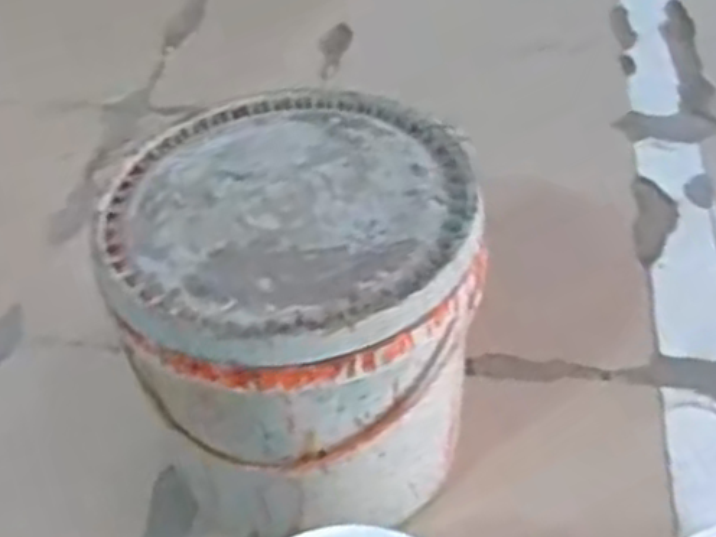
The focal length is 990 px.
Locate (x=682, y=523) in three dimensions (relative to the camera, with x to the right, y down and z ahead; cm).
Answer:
(31.9, 24.7, 99.8)

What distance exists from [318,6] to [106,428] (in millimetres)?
910

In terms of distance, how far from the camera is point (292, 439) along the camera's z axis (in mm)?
860

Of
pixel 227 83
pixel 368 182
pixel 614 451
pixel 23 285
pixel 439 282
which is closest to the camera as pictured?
pixel 439 282

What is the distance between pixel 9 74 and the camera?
164.2 cm

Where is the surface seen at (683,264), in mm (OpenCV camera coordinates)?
(408, -6, 1233)

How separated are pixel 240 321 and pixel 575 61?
954mm

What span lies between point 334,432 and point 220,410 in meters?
0.10

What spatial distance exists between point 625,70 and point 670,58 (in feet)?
0.29

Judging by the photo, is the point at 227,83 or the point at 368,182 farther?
the point at 227,83

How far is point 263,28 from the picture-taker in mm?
1690

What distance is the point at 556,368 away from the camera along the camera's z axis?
114.3 centimetres

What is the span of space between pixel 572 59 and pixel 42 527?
1018 mm

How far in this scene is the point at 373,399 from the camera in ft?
2.80

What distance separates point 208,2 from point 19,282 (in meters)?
0.66

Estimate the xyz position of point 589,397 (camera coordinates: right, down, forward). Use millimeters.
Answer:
(255, 139, 1105)

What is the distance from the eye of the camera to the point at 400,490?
97.5 cm

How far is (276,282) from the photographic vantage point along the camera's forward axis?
80.9 cm

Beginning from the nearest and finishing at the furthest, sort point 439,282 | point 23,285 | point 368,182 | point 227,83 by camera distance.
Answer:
point 439,282 < point 368,182 < point 23,285 < point 227,83

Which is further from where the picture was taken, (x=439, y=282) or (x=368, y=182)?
(x=368, y=182)

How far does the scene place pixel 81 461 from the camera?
1.09m

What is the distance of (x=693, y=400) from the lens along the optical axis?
1084mm

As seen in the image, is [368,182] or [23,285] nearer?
[368,182]
